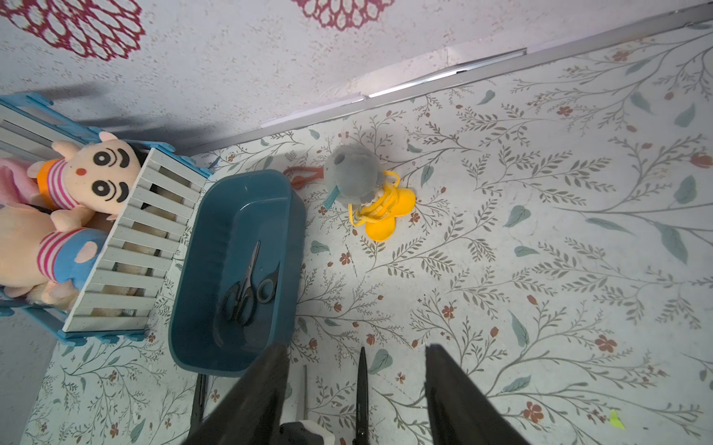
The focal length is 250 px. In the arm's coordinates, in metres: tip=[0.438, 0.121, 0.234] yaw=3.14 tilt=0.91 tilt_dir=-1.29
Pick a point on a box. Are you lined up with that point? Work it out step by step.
Box: pixel (192, 308)
Where the gripper would land, going straight down: (418, 340)
Error right in the image ≈ -0.309 m
Error up in the image ≈ 0.034 m
Image right, in the arm's axes = (cos(yaw), sin(yaw)) = (cos(3.14), sin(3.14)) = (-1.000, 0.002)
Image up, in the arm's axes = (-sin(yaw), cos(yaw)) = (-0.002, -1.000)
Move = error right × image right + error up × image up = -0.309 × (-1.000, 0.002) + 0.034 × (-0.002, -1.000) = (0.309, -0.035) m
Target = tip + move = (0.438, 0.121) + (0.309, -0.035) = (0.747, 0.086) m
Distance to move = √(0.309² + (-0.035)²) = 0.311 m
Lined up (within 0.02 m)? 0.311 ≥ 0.02, so no
